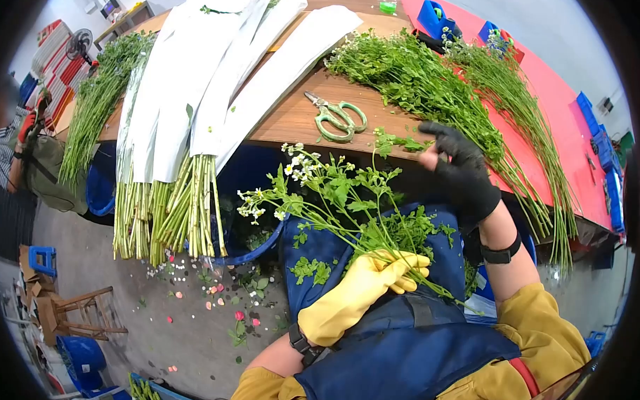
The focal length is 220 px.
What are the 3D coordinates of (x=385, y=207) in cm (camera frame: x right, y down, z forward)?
(16.7, 1.8, 53.1)

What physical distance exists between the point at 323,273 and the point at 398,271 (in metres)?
0.210

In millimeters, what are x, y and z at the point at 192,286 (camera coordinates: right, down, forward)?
(-739, 505, 1024)

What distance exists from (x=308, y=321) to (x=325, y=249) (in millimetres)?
232

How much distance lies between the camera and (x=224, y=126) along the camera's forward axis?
0.382 meters

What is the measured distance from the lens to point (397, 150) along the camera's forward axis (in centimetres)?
39.4

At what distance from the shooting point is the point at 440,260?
0.436 metres

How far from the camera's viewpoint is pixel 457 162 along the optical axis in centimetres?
23.7

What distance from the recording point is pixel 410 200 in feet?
1.763

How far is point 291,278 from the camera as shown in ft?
1.563

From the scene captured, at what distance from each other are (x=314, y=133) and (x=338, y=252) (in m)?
0.275

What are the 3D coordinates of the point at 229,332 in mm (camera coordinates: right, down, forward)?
(-481, 722, 933)

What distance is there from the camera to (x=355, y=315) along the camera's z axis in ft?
0.949

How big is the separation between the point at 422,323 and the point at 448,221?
1.045 ft

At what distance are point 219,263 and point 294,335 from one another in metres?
0.401

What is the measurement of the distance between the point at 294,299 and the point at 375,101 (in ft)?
1.576

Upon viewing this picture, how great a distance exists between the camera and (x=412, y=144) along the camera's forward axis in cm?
37.9

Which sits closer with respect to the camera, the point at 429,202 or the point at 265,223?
the point at 429,202

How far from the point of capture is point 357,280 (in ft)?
0.972
